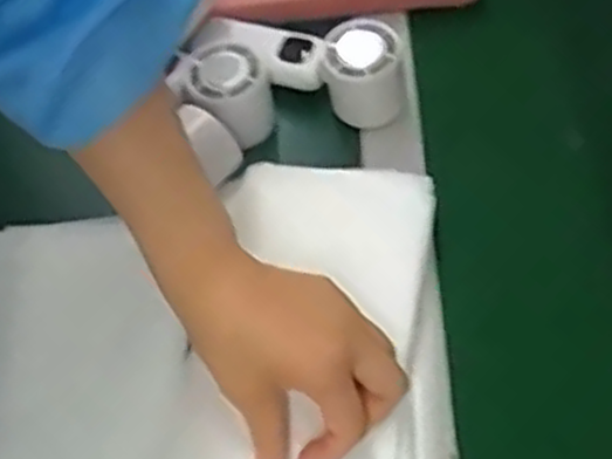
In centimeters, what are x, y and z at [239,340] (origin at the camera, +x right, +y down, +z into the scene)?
(-3.4, 5.7, 46.9)

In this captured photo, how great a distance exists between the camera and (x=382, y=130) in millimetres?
640

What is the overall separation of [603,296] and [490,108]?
0.528ft

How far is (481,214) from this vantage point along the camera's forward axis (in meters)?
0.641

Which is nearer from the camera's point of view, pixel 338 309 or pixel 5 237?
pixel 338 309

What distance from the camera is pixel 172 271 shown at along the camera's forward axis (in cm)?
47.4

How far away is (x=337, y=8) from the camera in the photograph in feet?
2.232

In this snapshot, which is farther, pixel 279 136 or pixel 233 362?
pixel 279 136

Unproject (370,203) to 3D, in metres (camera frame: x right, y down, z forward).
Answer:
(0.042, -0.018, 0.590)

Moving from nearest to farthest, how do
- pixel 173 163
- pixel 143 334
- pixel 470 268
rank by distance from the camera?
pixel 173 163 < pixel 143 334 < pixel 470 268

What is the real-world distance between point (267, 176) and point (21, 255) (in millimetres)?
168

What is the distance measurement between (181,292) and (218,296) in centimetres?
1.9

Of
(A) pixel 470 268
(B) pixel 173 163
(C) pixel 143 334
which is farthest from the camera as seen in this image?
(A) pixel 470 268

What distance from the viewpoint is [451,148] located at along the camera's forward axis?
65.8cm

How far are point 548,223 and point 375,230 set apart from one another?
0.434 feet

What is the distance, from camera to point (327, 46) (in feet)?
2.055

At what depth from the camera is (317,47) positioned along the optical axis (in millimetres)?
630

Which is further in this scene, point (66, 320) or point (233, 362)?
point (66, 320)

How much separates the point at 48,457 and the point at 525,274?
12.92 inches

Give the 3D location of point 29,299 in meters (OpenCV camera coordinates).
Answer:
(-0.176, 0.044, 0.584)

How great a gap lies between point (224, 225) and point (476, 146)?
0.817 feet

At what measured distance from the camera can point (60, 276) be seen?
1.926 ft

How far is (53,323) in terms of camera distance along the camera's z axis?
57.6 centimetres
